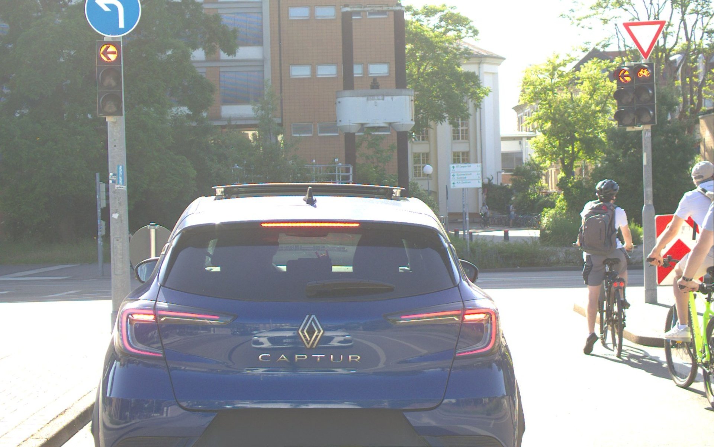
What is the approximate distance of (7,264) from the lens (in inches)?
1751

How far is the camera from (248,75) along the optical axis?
79.6 m

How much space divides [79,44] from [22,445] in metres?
44.5

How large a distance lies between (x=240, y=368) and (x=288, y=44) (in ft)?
248

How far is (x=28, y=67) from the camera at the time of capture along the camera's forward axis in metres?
51.1

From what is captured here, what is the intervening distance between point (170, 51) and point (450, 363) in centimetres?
6294

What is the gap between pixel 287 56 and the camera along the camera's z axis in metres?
79.4

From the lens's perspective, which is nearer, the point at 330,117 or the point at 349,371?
the point at 349,371

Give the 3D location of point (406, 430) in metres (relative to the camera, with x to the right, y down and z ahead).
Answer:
(0.20, 0.80, 4.88)

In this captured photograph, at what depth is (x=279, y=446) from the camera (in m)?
4.83

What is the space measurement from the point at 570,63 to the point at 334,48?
48.2 ft

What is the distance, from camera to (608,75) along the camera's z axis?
7905 centimetres

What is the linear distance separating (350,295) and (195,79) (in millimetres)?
55043

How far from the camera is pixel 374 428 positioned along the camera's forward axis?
4887 mm

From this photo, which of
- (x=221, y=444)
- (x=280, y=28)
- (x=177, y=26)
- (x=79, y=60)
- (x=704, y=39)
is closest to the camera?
(x=221, y=444)

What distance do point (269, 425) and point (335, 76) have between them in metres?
75.3

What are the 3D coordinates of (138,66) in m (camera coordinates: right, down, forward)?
(-9.19, -6.44, 54.17)

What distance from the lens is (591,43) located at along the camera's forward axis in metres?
70.2

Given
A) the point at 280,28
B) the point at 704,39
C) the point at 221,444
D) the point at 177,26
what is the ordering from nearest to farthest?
1. the point at 221,444
2. the point at 177,26
3. the point at 704,39
4. the point at 280,28

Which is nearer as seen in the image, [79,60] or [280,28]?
[79,60]

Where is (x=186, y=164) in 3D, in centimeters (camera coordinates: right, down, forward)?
(-716, -230, 5416)

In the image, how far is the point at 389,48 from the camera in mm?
79633

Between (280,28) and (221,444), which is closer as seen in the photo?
(221,444)
